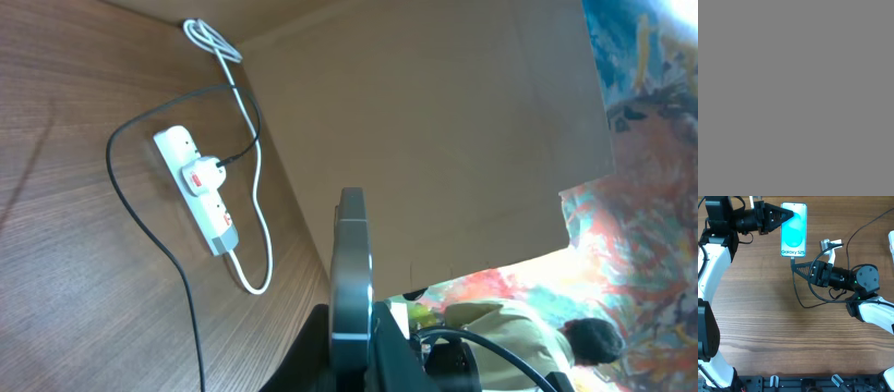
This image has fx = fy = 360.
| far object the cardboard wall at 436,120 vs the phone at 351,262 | cardboard wall |
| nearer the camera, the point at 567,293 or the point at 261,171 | point at 261,171 |
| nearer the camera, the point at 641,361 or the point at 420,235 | point at 420,235 |
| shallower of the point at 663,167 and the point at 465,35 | point at 465,35 |
